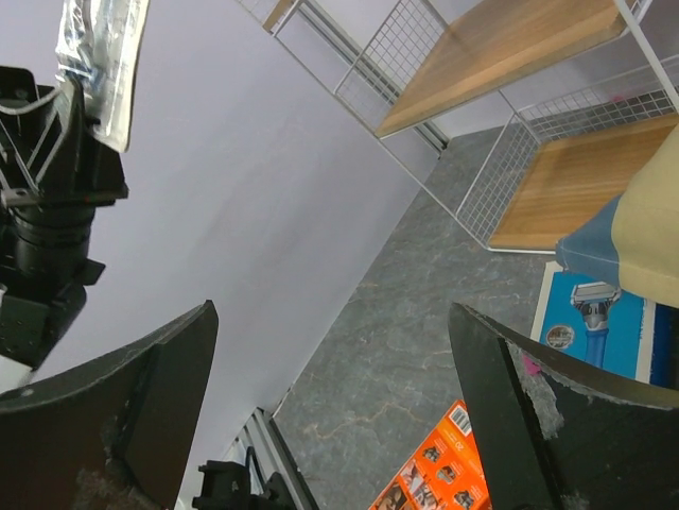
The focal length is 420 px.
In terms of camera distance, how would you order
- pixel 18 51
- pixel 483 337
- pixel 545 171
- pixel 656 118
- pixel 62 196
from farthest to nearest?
pixel 18 51 → pixel 545 171 → pixel 656 118 → pixel 62 196 → pixel 483 337

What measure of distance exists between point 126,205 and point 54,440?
0.771 meters

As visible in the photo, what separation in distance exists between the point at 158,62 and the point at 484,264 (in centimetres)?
65.8

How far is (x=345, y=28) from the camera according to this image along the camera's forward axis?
0.830 m

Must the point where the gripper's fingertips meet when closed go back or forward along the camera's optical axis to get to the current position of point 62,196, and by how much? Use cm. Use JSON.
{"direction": "forward", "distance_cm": 13.7}

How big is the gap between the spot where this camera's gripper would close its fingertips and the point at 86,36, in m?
0.230

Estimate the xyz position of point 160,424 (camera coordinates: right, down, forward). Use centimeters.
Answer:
(-4.4, 4.2, 10.2)

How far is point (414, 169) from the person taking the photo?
0.964 meters

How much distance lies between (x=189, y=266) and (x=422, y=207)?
47.3 centimetres

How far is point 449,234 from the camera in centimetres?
70.9

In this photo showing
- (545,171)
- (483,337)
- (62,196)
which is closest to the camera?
(483,337)

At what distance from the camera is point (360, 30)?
805mm

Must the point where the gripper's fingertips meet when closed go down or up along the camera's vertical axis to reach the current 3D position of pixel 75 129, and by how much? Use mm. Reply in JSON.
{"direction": "up", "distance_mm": 101}

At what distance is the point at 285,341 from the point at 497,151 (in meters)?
0.562

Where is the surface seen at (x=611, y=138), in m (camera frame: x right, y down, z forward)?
(0.353, -0.151, 0.528)

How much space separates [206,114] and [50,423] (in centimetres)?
80.0

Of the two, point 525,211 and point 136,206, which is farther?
point 136,206

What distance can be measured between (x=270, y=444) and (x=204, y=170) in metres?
0.526

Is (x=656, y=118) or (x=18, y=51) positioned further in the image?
(x=18, y=51)

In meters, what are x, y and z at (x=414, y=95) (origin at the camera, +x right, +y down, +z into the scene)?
(0.087, -0.183, 0.471)

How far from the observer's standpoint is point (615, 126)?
0.534 meters

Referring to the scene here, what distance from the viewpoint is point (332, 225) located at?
2.947ft

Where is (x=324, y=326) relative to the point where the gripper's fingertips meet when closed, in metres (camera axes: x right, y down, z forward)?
(-0.027, 0.133, 0.756)

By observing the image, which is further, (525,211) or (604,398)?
(525,211)

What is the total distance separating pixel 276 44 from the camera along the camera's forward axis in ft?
2.661

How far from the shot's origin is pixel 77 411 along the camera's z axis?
2.74 inches

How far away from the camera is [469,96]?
360 mm
